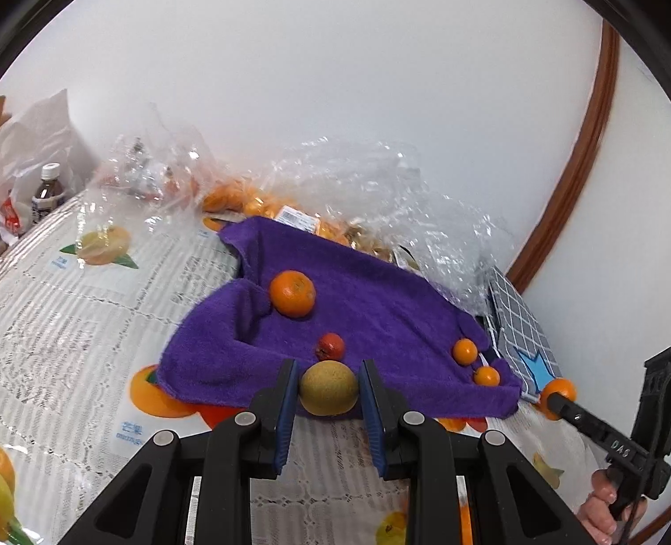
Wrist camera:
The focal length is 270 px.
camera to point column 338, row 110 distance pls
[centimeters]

About 42.4 centimeters from the camera.

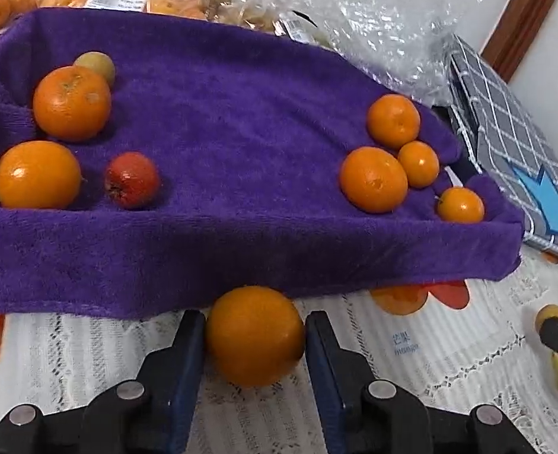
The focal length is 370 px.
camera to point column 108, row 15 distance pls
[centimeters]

About 21.4 centimeters from the camera.

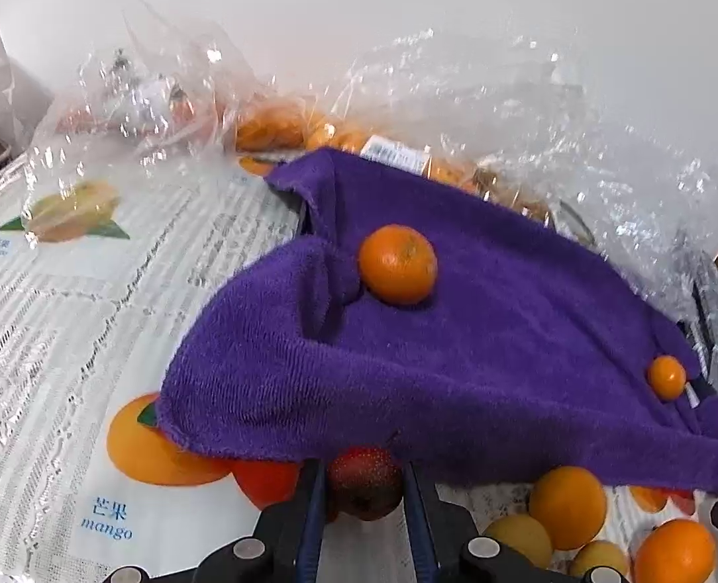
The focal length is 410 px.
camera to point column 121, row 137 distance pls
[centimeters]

About 22.7 centimeters from the camera.

